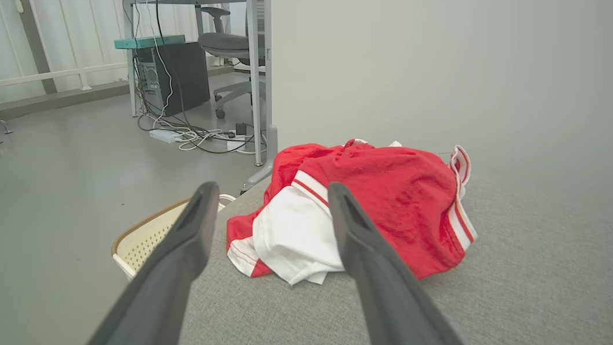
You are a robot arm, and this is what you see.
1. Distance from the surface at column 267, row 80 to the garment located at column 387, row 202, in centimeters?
86.0 cm
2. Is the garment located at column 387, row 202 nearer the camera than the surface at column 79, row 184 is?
Yes
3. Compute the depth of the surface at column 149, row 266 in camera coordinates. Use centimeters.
6.6 cm
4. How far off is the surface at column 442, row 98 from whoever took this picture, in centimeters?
75.9 cm
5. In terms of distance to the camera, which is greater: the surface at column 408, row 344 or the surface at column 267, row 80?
The surface at column 267, row 80
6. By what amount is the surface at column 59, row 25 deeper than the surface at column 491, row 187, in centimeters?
155.9 cm
